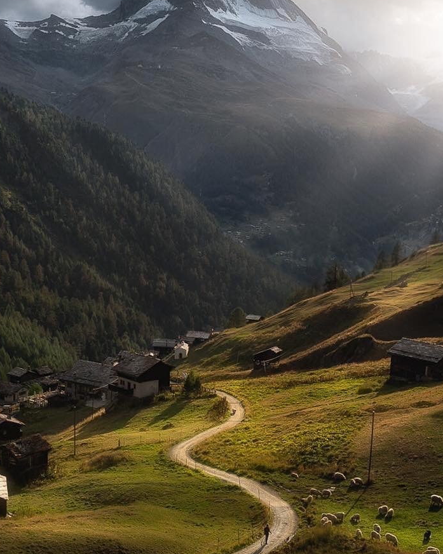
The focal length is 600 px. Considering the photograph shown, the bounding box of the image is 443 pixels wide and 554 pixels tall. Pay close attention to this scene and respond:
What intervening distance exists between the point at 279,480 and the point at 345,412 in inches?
688

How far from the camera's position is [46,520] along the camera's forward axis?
1724 inches

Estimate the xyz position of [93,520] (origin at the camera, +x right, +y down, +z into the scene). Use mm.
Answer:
(-9347, 17838, 43325)

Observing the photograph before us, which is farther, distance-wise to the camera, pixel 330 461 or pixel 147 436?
pixel 147 436

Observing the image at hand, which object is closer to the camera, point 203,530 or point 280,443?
point 203,530

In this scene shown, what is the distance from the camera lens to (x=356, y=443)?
5523 centimetres

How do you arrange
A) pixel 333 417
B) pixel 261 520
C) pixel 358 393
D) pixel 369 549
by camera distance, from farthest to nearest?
1. pixel 358 393
2. pixel 333 417
3. pixel 261 520
4. pixel 369 549

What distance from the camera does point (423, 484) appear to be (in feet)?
151

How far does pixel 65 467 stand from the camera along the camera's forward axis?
64.9m

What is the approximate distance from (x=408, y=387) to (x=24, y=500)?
47.0m

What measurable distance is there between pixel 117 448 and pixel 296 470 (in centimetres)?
2244

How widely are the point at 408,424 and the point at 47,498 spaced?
111 ft

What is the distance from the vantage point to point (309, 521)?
42.6 meters

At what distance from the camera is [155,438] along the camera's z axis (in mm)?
69601

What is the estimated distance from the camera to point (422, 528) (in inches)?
1565

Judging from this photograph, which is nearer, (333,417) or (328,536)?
(328,536)

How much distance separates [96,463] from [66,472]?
12.4ft

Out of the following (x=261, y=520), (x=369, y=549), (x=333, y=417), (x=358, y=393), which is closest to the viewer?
(x=369, y=549)

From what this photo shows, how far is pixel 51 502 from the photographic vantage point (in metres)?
50.6

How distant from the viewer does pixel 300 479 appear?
169 ft

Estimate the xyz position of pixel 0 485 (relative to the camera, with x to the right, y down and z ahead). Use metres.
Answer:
(-18.83, 17.87, 50.81)

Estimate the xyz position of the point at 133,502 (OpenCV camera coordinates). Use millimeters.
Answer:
(-6996, 18128, 47477)

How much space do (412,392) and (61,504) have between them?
42228 millimetres
